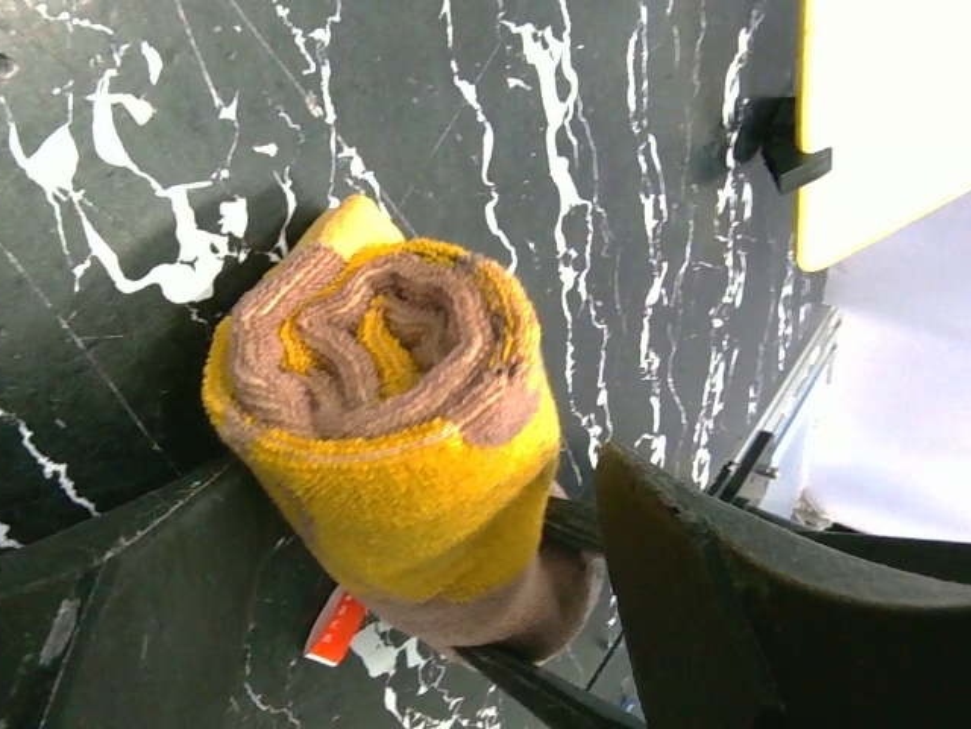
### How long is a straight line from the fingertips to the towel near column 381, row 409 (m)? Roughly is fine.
0.05 m

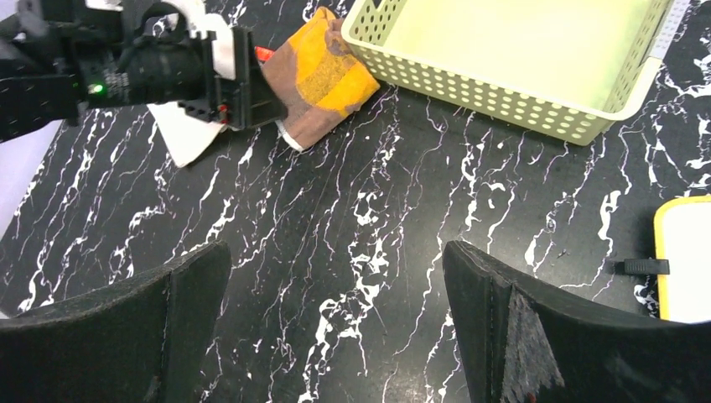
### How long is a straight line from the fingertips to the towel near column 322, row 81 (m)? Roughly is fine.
0.33 m

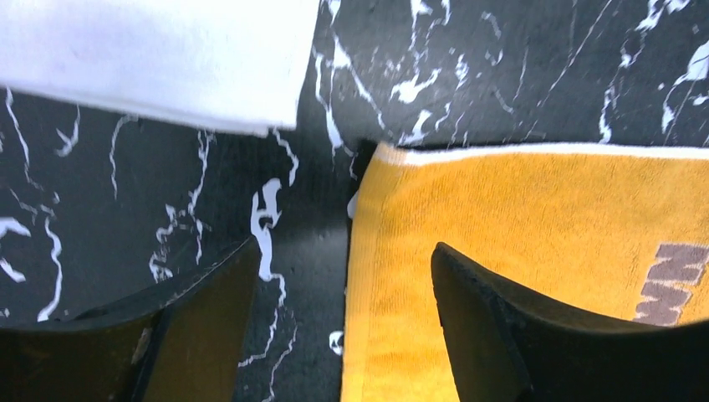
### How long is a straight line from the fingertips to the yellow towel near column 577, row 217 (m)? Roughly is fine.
0.14 m

